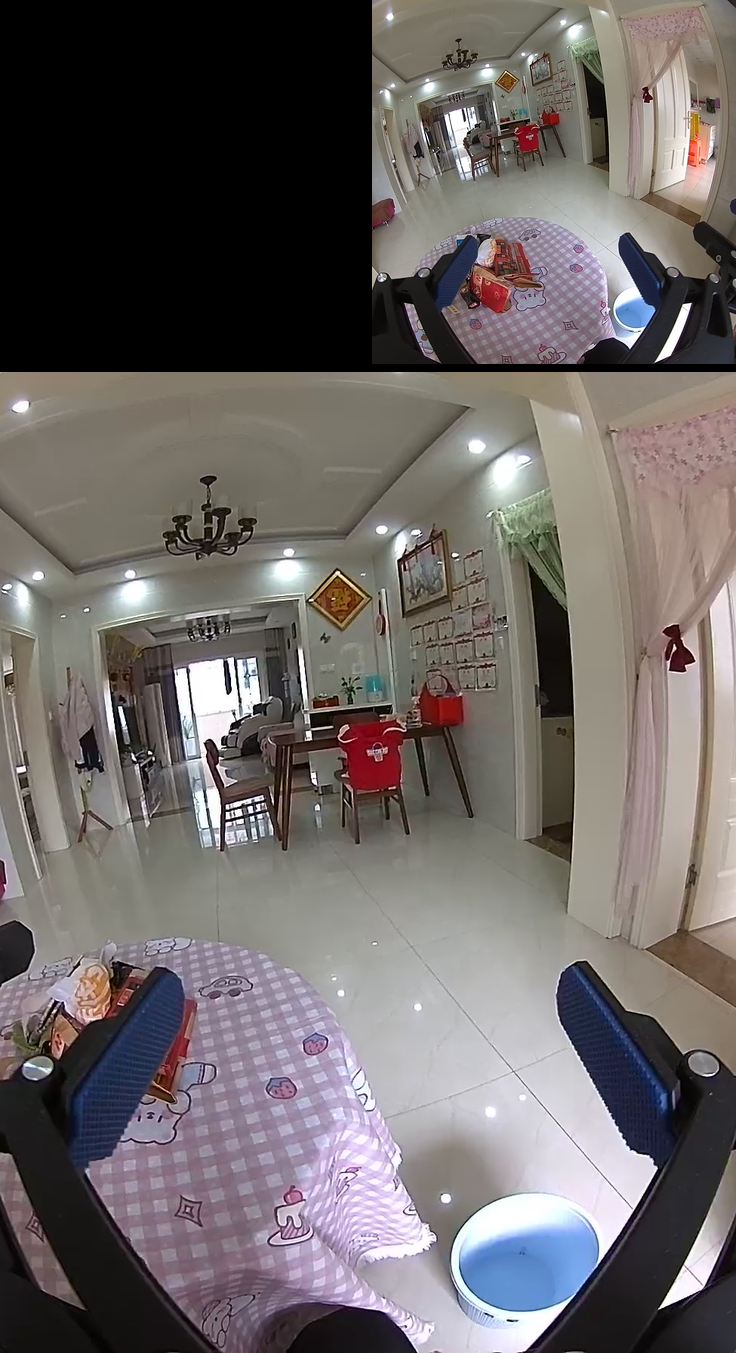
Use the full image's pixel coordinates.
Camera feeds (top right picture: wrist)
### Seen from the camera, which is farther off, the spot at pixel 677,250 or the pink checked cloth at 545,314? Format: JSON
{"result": "spot at pixel 677,250"}

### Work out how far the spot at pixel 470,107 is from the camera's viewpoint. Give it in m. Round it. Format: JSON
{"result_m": 4.5}

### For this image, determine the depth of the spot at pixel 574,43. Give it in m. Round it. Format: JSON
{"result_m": 2.1}

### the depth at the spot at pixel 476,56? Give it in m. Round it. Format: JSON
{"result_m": 2.1}

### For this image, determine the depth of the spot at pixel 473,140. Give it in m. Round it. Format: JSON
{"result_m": 4.7}

